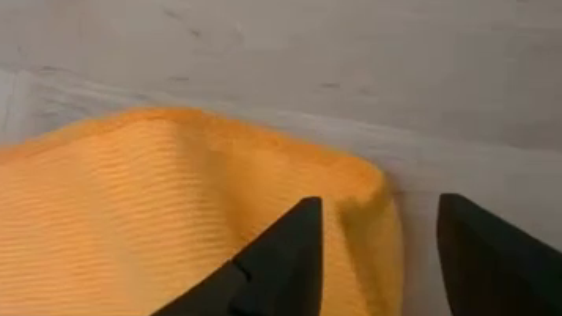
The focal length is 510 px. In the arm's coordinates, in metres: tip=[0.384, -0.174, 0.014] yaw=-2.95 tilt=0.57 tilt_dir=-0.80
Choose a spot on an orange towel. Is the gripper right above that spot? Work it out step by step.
Orange towel: at (73, 225)
Where the gripper would land: (396, 210)
Gap right in the picture ~ -0.094 m
Gap up in the picture ~ -0.005 m
Picture right, in the arm's axes = (cos(yaw), sin(yaw)) = (cos(-2.95), sin(-2.95)) = (-0.982, -0.190)
Picture up, in the arm's axes = (-sin(yaw), cos(yaw)) = (0.190, -0.982)
Move = gap right * picture right + gap up * picture up = -0.094 * (-0.982, -0.190) + (-0.005) * (0.190, -0.982) = (0.091, 0.023) m
Target = tip + move = (0.384, -0.174) + (0.091, 0.023) = (0.475, -0.151) m
Distance to move = sqrt(0.091**2 + 0.023**2) = 0.094 m
Lined up (within 0.02 m)? 0.094 >= 0.02, so no
